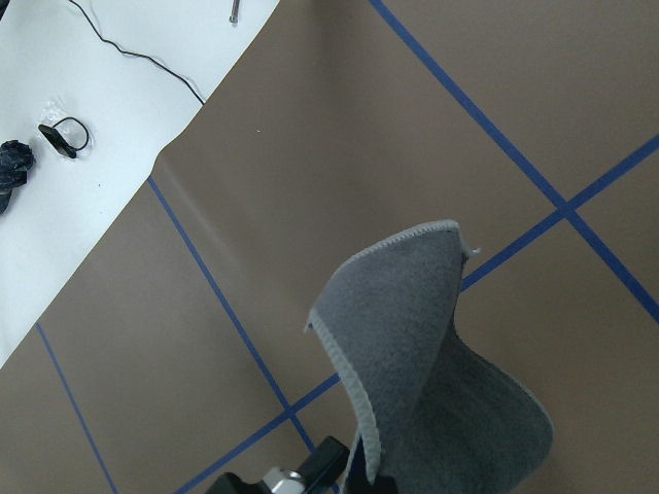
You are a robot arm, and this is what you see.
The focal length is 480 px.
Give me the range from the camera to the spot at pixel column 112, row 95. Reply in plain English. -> In this image, the depth of the spot at pixel column 112, row 95 is roughly 90.8 cm.
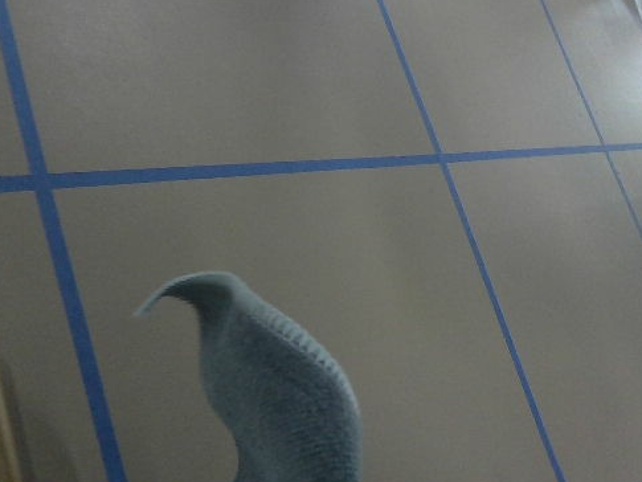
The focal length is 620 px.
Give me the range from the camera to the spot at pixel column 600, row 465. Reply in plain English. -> In this image, the depth of the spot at pixel column 600, row 465 is roughly 63.7 cm.
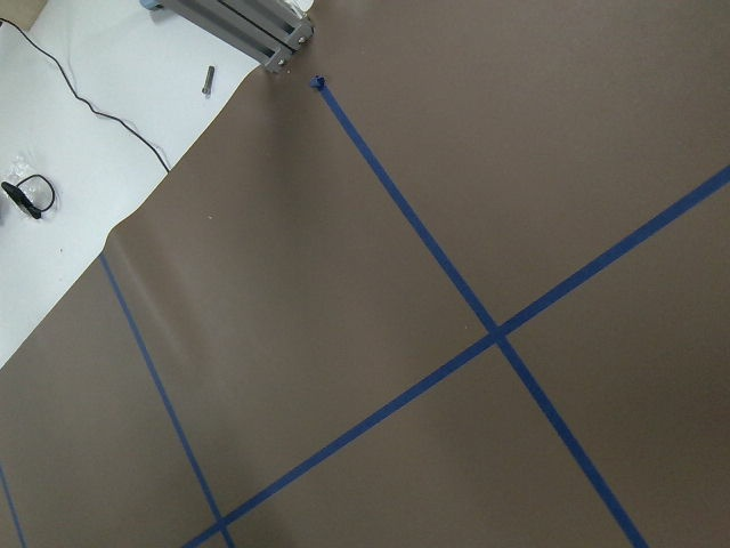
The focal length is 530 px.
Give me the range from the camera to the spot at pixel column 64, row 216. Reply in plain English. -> In this image, the depth of the spot at pixel column 64, row 216 is roughly 96.2 cm.
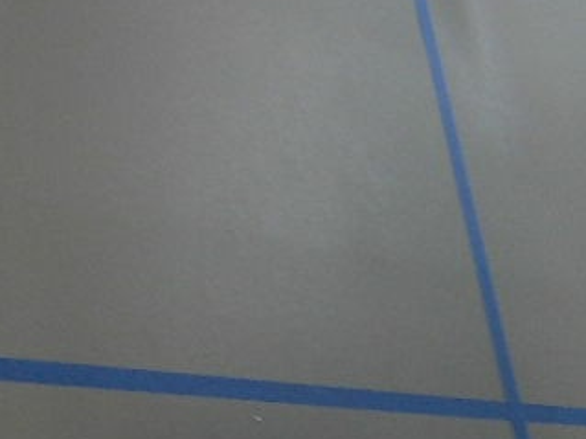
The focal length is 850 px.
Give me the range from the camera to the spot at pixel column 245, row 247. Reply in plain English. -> In this image, the depth of the spot at pixel column 245, row 247 is roughly 44.2 cm.
